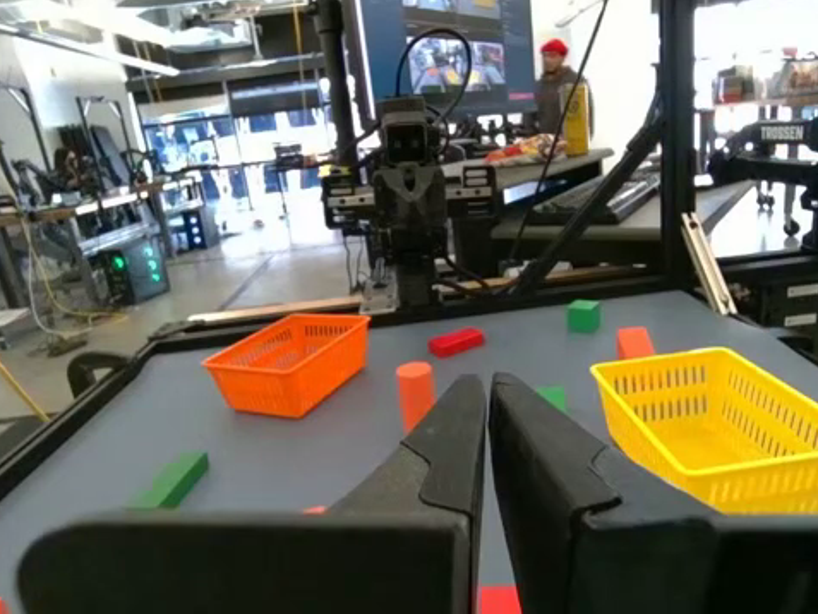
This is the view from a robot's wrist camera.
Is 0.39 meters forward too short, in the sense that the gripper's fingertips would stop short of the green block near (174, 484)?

no

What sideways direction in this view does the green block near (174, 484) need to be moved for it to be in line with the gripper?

right

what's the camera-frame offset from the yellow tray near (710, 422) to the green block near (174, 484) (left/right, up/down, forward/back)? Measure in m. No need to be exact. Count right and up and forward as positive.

[-0.42, -0.05, -0.01]

